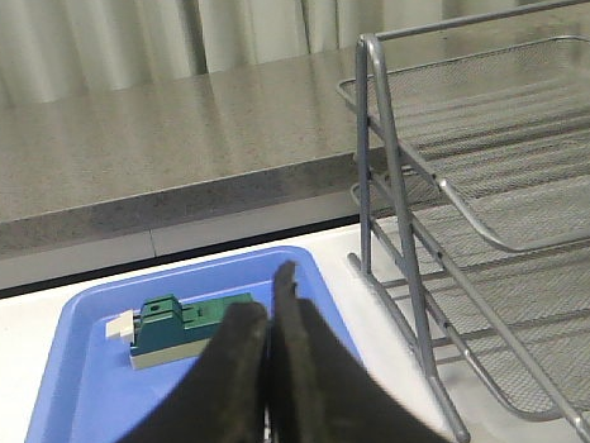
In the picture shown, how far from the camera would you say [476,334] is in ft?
1.749

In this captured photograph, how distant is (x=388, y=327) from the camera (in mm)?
583

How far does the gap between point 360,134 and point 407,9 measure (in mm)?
880

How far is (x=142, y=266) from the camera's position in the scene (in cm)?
75.4

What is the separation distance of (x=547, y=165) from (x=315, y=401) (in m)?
0.453

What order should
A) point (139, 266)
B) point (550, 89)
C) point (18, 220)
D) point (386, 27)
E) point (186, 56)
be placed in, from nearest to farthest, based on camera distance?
point (550, 89) < point (18, 220) < point (139, 266) < point (186, 56) < point (386, 27)

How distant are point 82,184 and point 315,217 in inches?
11.61

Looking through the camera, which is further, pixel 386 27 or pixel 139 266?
pixel 386 27

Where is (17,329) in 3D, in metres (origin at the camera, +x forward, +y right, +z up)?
(0.661, -0.298, -0.116)

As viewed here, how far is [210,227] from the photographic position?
0.743 meters

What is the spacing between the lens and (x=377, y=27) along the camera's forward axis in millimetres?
1347

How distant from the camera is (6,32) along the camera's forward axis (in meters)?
1.186

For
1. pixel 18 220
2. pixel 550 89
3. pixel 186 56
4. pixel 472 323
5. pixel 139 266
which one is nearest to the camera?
pixel 472 323

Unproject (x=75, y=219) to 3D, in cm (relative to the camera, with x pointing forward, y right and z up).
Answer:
(70.3, -25.2, 0.2)

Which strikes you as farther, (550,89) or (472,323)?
(550,89)

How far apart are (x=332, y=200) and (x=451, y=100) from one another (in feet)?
0.621

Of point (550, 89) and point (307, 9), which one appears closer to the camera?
point (550, 89)

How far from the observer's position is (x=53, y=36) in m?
1.200

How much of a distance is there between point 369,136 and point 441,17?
845 millimetres

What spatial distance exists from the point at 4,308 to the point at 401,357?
1.492 feet

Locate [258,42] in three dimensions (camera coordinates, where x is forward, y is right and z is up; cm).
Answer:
(126.7, -7.4, 37.0)

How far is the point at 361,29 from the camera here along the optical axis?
1.312 metres

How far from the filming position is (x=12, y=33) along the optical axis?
1.184m
